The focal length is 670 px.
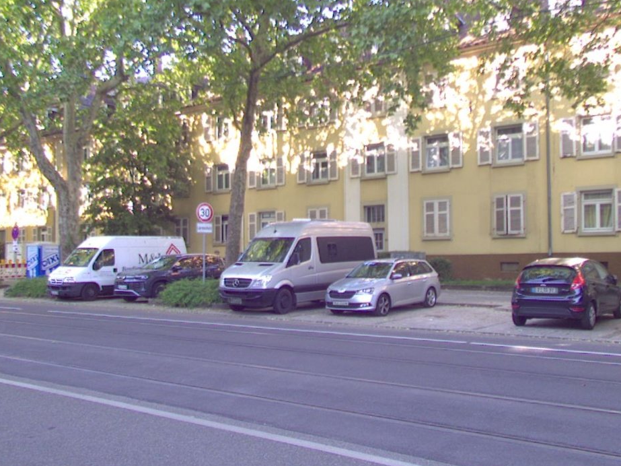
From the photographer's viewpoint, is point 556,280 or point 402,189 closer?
point 556,280

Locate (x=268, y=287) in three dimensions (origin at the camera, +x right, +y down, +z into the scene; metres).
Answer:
(-1.12, 1.44, 17.96)

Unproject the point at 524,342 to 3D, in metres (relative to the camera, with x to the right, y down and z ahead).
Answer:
(3.73, 1.86, 11.73)

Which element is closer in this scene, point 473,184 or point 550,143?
point 550,143

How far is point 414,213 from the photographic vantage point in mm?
31050

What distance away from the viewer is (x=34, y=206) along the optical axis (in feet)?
164

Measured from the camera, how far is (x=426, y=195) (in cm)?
3066

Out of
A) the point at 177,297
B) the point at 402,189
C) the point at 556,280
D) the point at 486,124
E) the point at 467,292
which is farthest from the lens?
the point at 402,189

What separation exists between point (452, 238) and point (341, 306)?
1343 cm

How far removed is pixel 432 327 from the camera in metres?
15.2

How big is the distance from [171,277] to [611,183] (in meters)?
16.9

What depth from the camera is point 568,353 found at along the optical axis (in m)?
9.90

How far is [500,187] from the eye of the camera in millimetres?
28533

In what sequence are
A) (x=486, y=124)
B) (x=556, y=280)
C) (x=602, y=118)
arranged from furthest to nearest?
(x=486, y=124) → (x=602, y=118) → (x=556, y=280)

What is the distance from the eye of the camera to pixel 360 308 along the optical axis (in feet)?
56.6

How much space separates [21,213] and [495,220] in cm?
3804

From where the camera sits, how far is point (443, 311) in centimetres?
1888

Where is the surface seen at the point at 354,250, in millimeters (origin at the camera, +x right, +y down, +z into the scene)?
(1364, 536, 21140)

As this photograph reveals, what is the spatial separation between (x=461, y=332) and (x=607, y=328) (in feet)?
10.5

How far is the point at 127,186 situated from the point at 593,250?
79.6ft

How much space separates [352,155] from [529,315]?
19.5 metres

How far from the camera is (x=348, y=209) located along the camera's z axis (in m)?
33.1

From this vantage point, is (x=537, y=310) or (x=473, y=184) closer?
(x=537, y=310)
